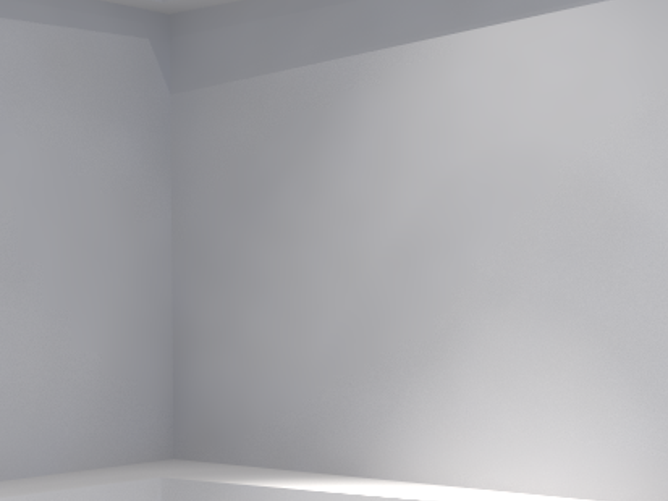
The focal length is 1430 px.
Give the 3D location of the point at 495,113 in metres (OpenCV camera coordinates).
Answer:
(0.33, -0.28, 2.99)

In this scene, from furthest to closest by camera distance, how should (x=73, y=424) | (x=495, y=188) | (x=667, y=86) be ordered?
(x=73, y=424) > (x=495, y=188) > (x=667, y=86)

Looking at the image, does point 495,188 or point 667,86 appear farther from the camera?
point 495,188

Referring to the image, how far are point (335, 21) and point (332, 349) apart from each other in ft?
2.40

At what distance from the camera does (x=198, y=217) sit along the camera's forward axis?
349 centimetres

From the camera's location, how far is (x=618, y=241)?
2.82 meters

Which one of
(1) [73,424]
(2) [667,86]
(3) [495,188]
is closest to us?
(2) [667,86]

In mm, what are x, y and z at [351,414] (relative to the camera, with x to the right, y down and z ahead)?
(39, 366, 3194)

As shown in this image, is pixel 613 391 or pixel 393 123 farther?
pixel 393 123

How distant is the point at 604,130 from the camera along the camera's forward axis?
112 inches

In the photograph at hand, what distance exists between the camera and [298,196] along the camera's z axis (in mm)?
3300

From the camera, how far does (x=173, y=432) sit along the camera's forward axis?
352 cm

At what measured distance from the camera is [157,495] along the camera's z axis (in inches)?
124

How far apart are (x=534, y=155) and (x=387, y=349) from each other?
1.75 ft

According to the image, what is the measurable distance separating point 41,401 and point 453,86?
1.14 m

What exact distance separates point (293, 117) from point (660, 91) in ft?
2.88

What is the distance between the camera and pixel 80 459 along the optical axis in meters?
3.27

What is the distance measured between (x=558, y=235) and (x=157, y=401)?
1.12 metres

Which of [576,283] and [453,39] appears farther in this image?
[453,39]

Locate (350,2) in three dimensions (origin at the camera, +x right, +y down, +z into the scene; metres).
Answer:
(0.03, -0.54, 3.22)

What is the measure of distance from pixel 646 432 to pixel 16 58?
5.09 ft

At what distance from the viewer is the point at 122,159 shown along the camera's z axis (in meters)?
3.41

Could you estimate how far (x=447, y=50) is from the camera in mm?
3068
